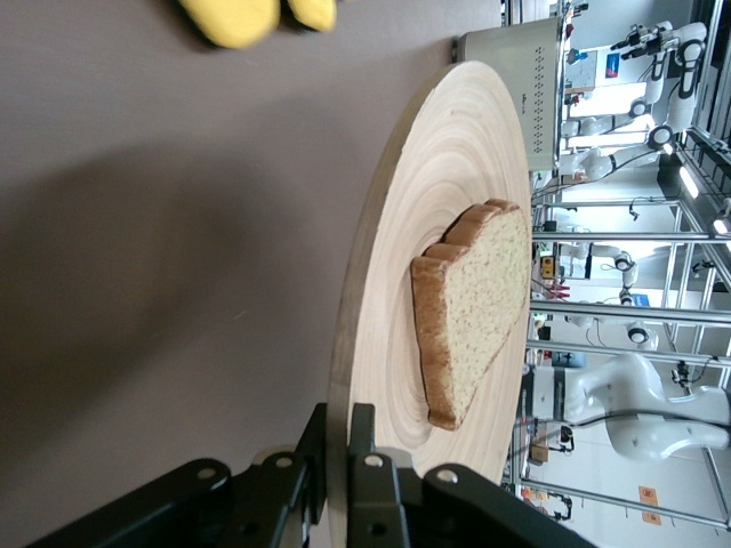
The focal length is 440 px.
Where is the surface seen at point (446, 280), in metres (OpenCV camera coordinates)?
(0.038, 0.001, 0.222)

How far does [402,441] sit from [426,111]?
0.520 feet

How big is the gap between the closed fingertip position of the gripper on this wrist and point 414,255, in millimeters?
104

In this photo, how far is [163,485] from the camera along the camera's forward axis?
10.8 cm

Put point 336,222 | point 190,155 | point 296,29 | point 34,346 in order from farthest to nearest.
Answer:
point 336,222, point 296,29, point 190,155, point 34,346

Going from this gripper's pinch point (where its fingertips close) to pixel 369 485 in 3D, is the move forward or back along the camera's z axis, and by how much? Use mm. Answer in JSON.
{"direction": "back", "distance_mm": 55}

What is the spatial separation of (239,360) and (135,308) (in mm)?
88

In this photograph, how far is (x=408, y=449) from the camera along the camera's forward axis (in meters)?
0.23

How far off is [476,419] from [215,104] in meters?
0.26

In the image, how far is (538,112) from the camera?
0.74 m

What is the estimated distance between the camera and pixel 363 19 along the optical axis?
0.44m

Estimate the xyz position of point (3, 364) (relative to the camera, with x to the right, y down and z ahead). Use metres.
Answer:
(-0.137, 0.032, 0.165)

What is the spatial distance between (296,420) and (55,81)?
0.27 metres

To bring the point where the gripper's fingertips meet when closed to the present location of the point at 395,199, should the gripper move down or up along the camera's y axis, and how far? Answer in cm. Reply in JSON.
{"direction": "up", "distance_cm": 9.1}

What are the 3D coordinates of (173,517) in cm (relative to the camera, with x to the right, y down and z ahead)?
(-4.4, 5.4, 9.9)

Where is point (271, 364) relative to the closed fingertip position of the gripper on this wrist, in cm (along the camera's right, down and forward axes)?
(-6.1, 0.0, 15.7)

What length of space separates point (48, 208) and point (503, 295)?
0.25m

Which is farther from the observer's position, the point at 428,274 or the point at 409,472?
the point at 428,274

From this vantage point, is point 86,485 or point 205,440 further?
point 205,440

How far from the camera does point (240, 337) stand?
0.29 meters

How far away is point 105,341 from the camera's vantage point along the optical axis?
202 mm

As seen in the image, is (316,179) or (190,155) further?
(316,179)

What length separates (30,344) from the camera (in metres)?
0.17

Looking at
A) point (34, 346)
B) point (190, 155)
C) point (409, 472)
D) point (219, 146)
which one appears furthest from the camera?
point (219, 146)

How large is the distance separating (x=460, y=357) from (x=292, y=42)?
25.8cm

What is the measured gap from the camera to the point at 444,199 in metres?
0.25

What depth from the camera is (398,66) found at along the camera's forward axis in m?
0.53
